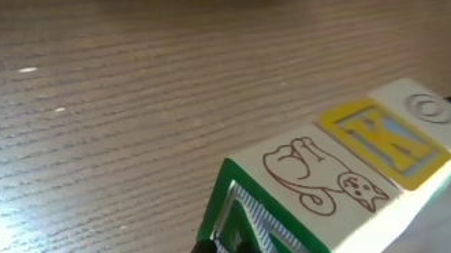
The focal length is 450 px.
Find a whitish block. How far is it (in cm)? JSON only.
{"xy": [323, 192], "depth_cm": 8.9}
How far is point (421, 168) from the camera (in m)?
0.10
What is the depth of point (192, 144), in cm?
19.5
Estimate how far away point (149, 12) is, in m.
0.17
